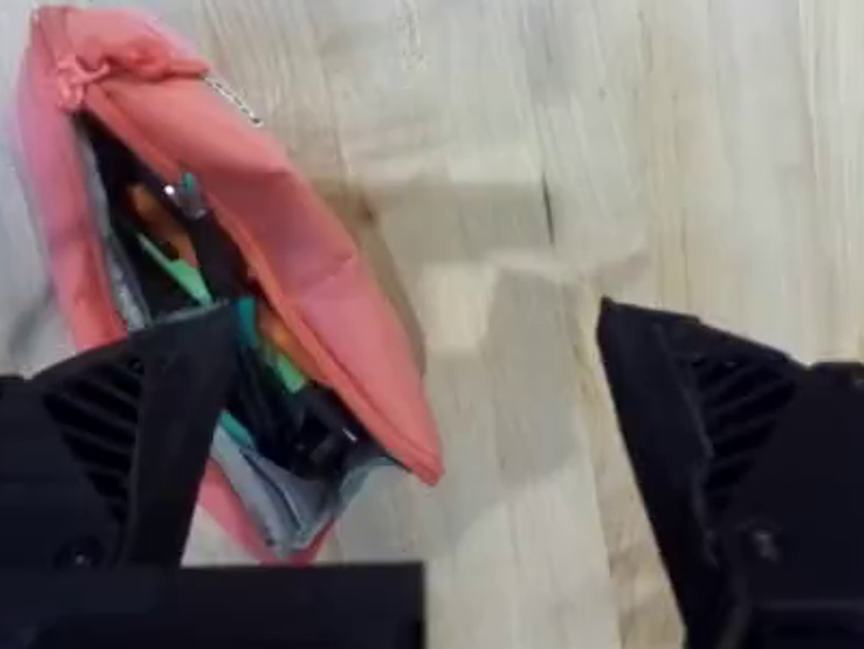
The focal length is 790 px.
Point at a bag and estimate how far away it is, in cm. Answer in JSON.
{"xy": [190, 227], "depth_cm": 27.5}
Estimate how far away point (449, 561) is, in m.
0.390
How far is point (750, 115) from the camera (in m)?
0.381
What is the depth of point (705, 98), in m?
0.377
